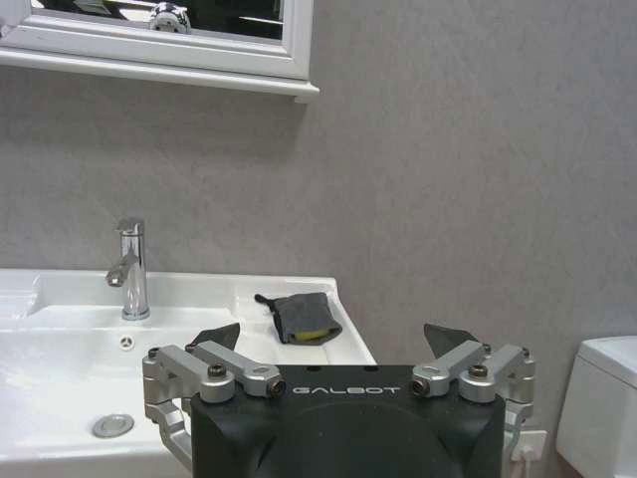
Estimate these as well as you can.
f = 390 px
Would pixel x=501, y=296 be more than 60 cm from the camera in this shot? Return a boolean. true
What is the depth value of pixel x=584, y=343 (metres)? about 1.014 m
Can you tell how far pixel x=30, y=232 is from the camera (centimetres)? about 75.4 cm
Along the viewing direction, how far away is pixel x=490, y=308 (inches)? about 38.1 in
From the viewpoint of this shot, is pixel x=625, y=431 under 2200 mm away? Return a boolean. true
